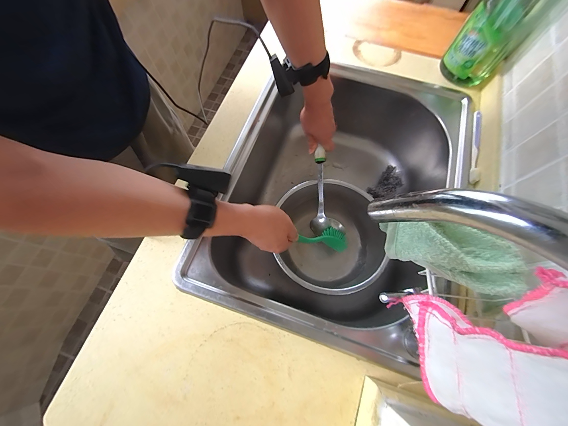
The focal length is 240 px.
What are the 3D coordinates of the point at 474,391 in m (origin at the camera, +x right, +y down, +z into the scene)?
(0.157, 0.147, 0.198)

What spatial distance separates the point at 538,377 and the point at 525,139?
1.407ft

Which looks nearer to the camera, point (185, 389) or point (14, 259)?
point (185, 389)

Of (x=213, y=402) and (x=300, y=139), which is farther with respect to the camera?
(x=300, y=139)

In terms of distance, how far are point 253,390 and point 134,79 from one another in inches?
22.26

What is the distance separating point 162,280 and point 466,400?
41.5 cm

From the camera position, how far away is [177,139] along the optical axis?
2.165ft

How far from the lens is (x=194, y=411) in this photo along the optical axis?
344 mm

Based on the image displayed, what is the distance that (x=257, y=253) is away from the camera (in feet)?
2.008

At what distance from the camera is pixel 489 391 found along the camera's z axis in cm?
18.6

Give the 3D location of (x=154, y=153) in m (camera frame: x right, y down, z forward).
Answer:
(-0.320, -0.148, 0.593)

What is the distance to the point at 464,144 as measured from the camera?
508 millimetres

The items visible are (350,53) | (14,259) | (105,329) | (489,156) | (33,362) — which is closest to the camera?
(105,329)

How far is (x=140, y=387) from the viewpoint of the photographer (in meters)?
0.353

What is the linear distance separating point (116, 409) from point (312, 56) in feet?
2.044

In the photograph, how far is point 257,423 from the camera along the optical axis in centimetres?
33.8

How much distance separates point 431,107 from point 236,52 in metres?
1.663

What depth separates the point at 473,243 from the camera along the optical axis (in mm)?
298

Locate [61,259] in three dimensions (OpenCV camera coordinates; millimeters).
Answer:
(-916, 191, 990)

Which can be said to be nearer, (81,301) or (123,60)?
(123,60)

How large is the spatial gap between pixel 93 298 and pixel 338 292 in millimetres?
1283

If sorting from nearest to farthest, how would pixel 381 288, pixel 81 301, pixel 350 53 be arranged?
pixel 381 288
pixel 350 53
pixel 81 301

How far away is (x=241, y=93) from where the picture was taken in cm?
56.8
